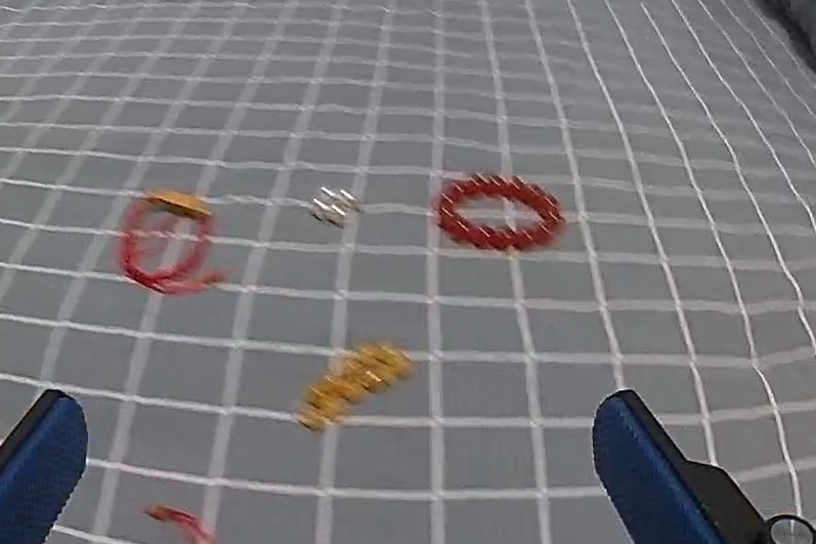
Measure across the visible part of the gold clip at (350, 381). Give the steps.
Actual size ≈ 6.1 cm
Edges: (298, 415), (400, 349)
Size in the image = √((400 - 298)² + (415 - 349)²) = 121 px
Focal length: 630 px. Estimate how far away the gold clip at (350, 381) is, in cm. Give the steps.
Distance from the camera = focal length · actual size / size in the image = 630 · 6.1 / 121 = 31.8 cm
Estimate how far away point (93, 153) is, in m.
0.432
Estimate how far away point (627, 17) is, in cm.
63.2
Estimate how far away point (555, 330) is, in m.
0.330
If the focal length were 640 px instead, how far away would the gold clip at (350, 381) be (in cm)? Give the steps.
Distance from the camera = focal length · actual size / size in the image = 640 · 6.1 / 121 = 32.3 cm
